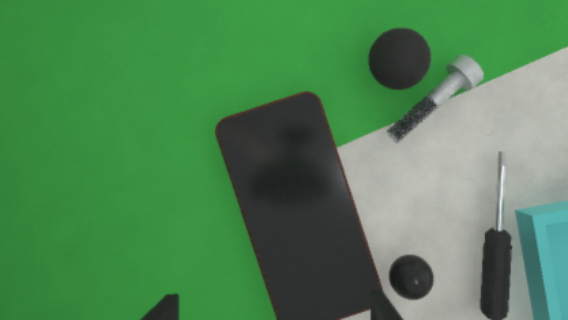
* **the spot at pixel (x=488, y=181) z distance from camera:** 28.7 cm
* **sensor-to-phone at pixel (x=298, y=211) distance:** 28.4 cm
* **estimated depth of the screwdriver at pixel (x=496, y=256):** 27.4 cm
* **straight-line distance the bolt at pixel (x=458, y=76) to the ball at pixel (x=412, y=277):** 13.3 cm
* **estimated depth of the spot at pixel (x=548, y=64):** 28.1 cm
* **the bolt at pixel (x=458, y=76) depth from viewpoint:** 26.7 cm
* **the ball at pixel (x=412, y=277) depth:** 26.4 cm
